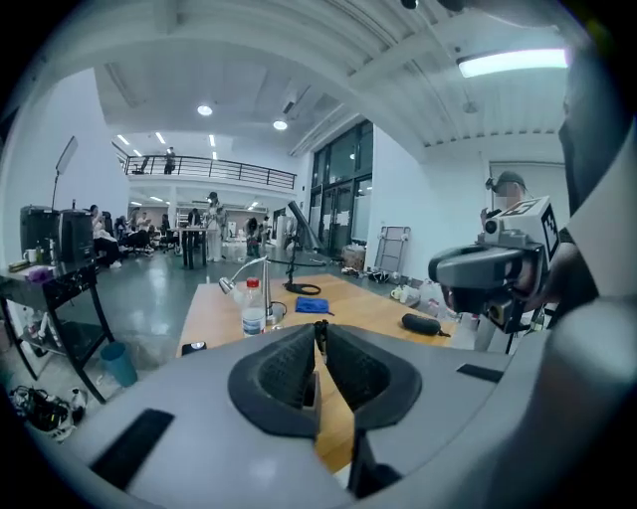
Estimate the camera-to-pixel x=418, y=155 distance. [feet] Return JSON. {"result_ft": 7.0}
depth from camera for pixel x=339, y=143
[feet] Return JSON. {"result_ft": 14.8}
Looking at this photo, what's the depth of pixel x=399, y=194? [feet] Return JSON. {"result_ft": 8.9}
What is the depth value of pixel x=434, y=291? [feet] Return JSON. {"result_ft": 6.9}
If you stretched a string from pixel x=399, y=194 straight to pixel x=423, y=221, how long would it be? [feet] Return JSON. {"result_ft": 2.5}
